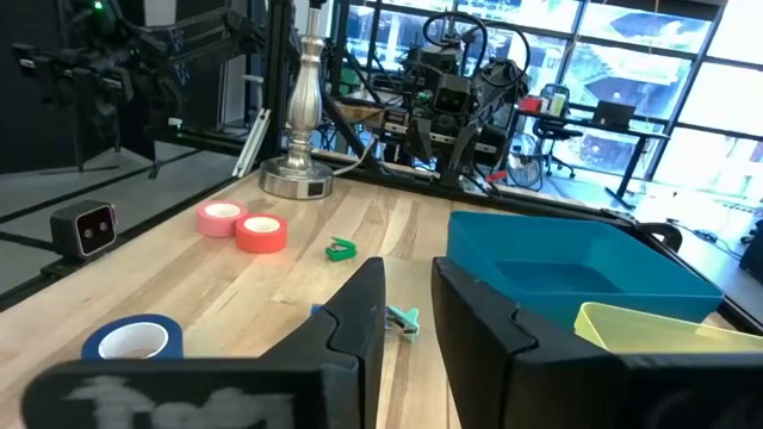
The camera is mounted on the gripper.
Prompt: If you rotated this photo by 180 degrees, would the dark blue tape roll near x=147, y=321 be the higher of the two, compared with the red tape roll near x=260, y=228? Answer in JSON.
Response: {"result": "yes"}

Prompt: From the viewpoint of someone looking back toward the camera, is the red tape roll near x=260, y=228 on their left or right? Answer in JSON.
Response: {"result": "right"}

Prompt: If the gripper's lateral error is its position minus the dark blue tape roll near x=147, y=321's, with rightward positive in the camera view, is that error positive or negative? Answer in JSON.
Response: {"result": "positive"}

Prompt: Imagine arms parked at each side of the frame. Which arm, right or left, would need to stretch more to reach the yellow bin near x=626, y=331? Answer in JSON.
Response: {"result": "left"}

